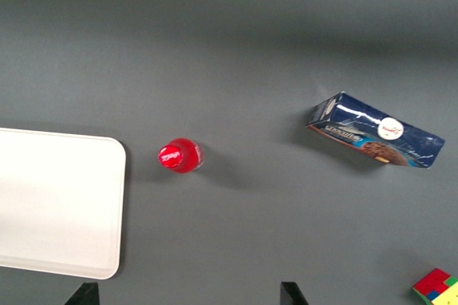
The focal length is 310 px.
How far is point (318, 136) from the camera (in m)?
0.540
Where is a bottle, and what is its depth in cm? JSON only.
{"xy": [181, 156], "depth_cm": 38.2}
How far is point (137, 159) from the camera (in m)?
0.569
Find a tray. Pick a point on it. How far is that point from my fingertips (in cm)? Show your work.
Where the fingertips would meet: pixel (186, 288), depth: about 15.5 cm
Tray: pixel (34, 197), depth: about 58.9 cm
Ahead = object depth - fingertip depth = 58.9 - 15.5 = 43.4 cm
Right of the fingertips: about -32.0 cm
Down from the fingertips: about -2.4 cm
Straight-line distance = sqrt(ahead^2 + right^2 + down^2) = sqrt(43.4^2 + (-32.0)^2 + (-2.4)^2) = 54.0 cm
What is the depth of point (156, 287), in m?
0.588
